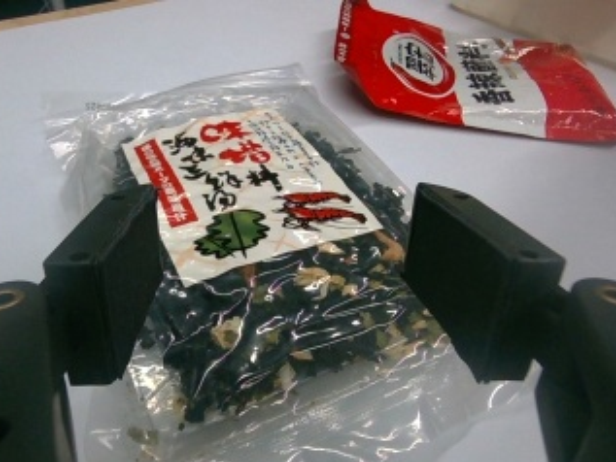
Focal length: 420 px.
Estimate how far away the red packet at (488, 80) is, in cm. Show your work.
Actual span ≈ 20.5 cm
Edge pixels: (335, 46), (613, 108)
Span in the image = √((613 − 335)² + (108 − 46)²) = 285 px
Depth = focal length × actual span / span in the image = 420 × 20.5 / 285 = 30.2 cm
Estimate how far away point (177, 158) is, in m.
0.231
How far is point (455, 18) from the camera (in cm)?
44.4
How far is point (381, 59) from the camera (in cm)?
33.7
